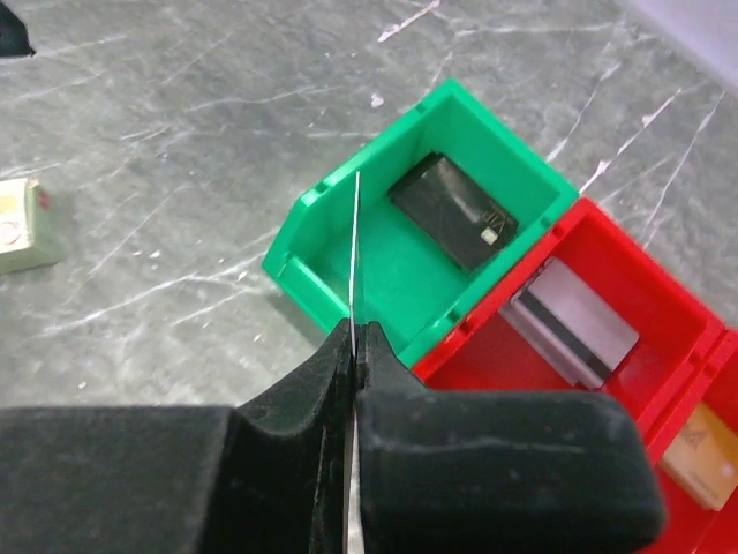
* **real distance the spot at <140, 270> to the spot at <265, 187>:** 11.3 centimeters
* **the spot at <712, 54> depth value:** 44.5 centimeters
* **farther from lens, the spot at <592, 106> or the spot at <140, 270>:** The spot at <592, 106>
* **range to the spot at <265, 187>:** 36.3 centimeters
* **farther target (the spot at <656, 73>, the spot at <88, 269>):** The spot at <656, 73>
